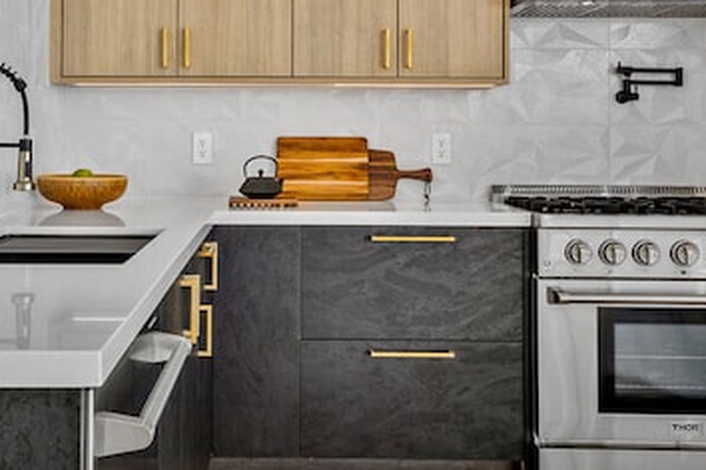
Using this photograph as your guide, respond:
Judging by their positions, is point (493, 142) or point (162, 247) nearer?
point (162, 247)

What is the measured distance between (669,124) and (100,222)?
2.14 meters

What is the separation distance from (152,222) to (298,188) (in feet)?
3.63

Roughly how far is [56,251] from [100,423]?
1185 mm

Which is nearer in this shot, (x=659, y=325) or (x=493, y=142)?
(x=659, y=325)

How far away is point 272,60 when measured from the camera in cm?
343

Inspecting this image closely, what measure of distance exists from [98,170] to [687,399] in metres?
2.11

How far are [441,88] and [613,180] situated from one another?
2.30 feet

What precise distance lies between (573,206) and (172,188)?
4.71 feet

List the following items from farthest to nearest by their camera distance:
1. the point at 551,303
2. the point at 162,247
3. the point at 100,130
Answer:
the point at 100,130, the point at 551,303, the point at 162,247

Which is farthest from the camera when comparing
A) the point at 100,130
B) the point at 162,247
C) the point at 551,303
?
the point at 100,130

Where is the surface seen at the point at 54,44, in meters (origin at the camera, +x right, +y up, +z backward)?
(-1.00, 0.64, -3.39)

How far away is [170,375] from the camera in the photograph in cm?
151

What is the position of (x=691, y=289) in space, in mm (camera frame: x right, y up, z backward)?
(983, -156, -3099)

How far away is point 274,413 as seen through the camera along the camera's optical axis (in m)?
3.14

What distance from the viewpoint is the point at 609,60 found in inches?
148

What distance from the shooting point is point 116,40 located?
341 cm

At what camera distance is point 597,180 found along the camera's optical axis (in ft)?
12.4

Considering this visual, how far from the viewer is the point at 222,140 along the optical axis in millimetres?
3728

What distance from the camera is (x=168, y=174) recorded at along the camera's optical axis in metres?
3.72

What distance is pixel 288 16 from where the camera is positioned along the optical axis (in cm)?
343

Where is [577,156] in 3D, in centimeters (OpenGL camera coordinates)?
(81, 29, -378)

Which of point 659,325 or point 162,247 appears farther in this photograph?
point 659,325
